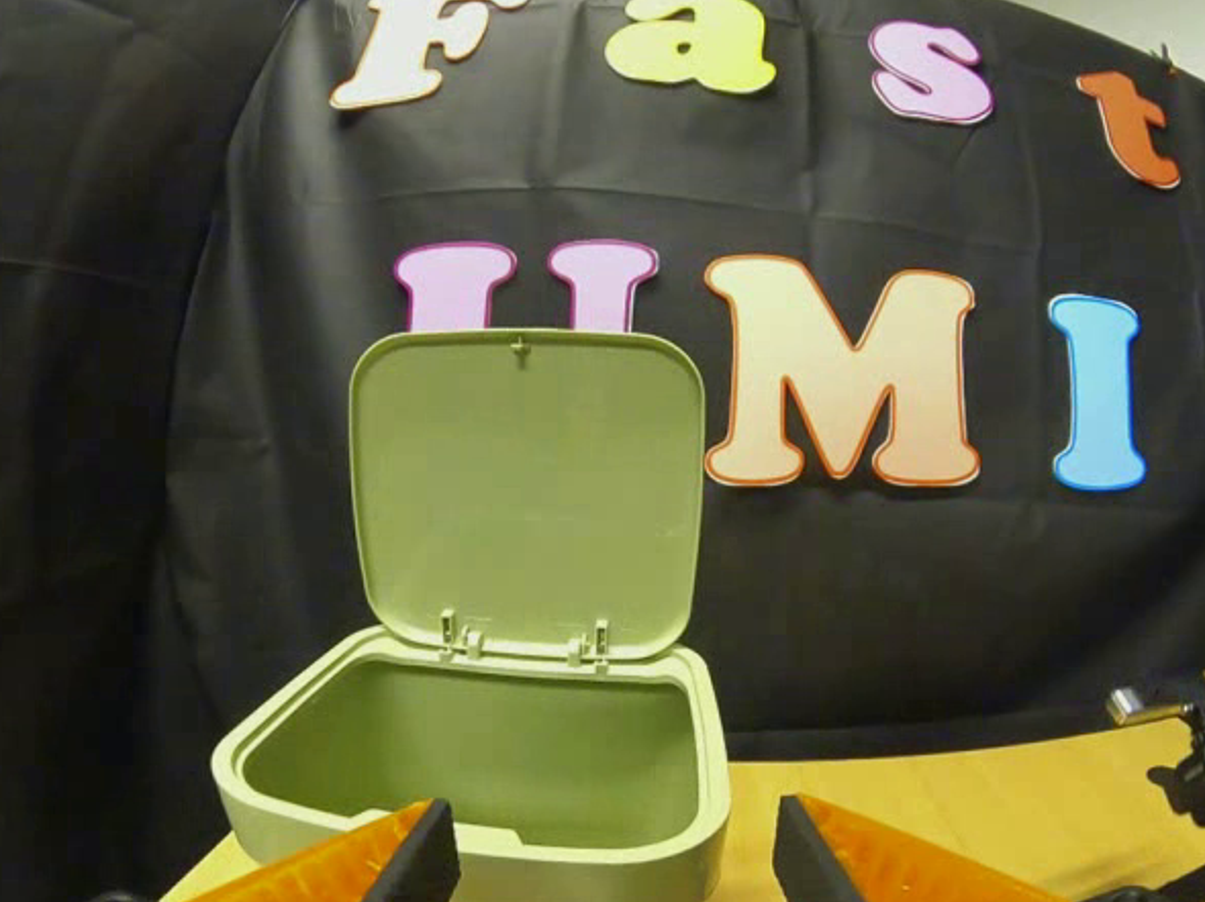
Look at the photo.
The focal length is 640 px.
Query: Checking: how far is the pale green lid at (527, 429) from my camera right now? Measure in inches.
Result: 12.4
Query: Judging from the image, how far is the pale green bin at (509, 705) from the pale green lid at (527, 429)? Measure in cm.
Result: 17.8
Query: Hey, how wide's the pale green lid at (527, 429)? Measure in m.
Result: 0.183
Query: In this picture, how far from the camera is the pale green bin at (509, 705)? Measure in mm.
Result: 348
